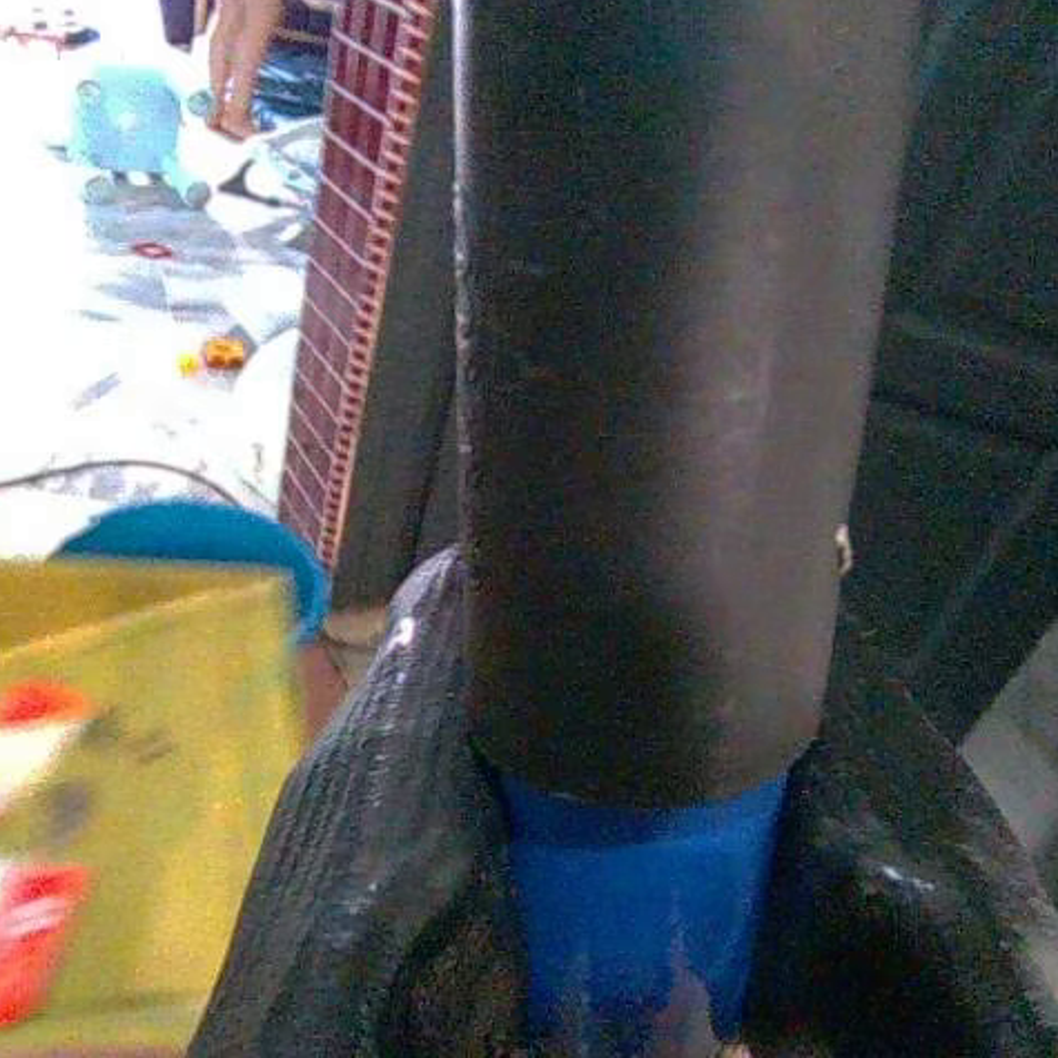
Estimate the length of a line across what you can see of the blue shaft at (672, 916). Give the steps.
Actual size: about 1.7 cm
Edge pixels: (522, 916), (762, 916)
Size in the image = 762 - 522 = 240 px
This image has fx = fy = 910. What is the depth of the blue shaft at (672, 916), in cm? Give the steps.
Depth = focal length * actual size / size in the image = 910 * 1.7 / 240 = 6.4 cm
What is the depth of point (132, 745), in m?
0.520
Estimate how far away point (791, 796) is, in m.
0.062
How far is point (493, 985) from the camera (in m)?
0.060
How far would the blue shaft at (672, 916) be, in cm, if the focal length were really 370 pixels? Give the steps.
Depth = focal length * actual size / size in the image = 370 * 1.7 / 240 = 2.6 cm
